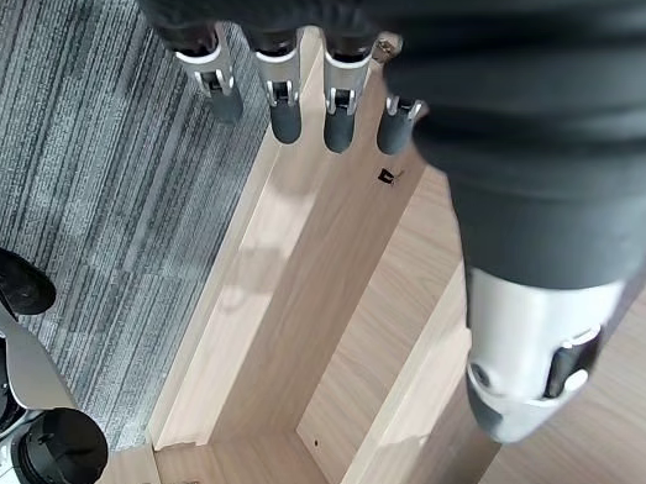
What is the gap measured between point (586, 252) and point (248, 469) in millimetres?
870

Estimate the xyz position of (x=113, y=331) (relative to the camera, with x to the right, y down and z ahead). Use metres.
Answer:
(-0.372, 0.159, 0.674)

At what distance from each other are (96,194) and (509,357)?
2.067ft

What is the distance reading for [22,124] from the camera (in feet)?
1.63

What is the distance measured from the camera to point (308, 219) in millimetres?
735

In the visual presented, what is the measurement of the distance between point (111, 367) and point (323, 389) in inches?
17.95

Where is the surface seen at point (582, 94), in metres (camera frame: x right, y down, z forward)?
(0.032, -0.018, 0.050)

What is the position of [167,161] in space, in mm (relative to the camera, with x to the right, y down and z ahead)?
(-250, -130, 616)

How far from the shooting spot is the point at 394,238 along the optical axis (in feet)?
2.79

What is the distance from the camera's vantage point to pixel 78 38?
1.624 ft

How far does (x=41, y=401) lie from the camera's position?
1.168 feet

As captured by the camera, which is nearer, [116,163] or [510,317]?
[510,317]

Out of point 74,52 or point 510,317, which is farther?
point 74,52

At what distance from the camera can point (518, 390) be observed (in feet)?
0.28

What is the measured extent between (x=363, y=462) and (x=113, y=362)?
0.50m

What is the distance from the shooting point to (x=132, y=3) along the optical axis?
1.682ft

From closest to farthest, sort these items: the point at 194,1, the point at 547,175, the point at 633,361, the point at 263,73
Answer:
1. the point at 547,175
2. the point at 194,1
3. the point at 263,73
4. the point at 633,361

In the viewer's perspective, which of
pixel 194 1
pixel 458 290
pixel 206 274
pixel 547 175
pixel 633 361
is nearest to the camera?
pixel 547 175

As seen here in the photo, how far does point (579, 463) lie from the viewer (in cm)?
56.3

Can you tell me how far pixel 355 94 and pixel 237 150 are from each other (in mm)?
554

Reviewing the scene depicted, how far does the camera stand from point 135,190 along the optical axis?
605mm

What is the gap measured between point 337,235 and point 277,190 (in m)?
0.17

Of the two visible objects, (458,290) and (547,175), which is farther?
(458,290)
